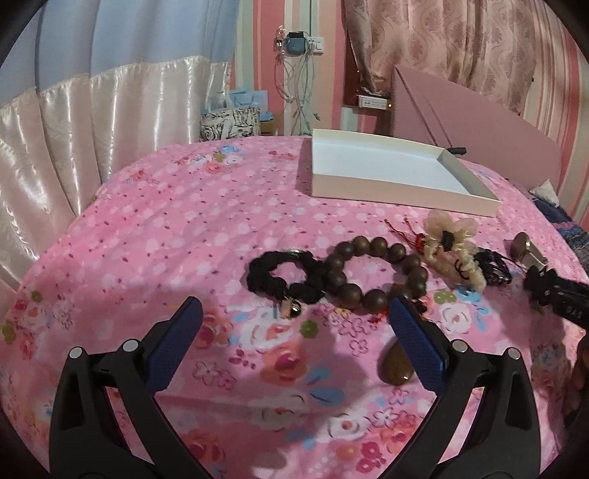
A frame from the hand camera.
Ranking the spot at pixel x=354, y=164 and the spot at pixel x=279, y=231 by distance from the camera, which comes out farther? Answer in JSON. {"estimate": "spot at pixel x=354, y=164"}
Ranking the spot at pixel x=226, y=374 and the spot at pixel x=139, y=301 by distance from the camera, which comes out farther? Answer in JSON. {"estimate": "spot at pixel x=139, y=301"}
Ranking the spot at pixel x=338, y=241 and the spot at pixel x=447, y=115 by distance from the camera, which comes out farther? Answer in JSON. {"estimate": "spot at pixel x=447, y=115"}
I want to know how far the spot at pixel x=263, y=60 is from the camera. (Unit: meters) Answer in JSON. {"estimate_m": 0.85}
Report the point-to-point distance between the spot at pixel x=279, y=231 and the spot at pixel x=338, y=241. (Unit: meters) Answer in JSON. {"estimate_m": 0.06}
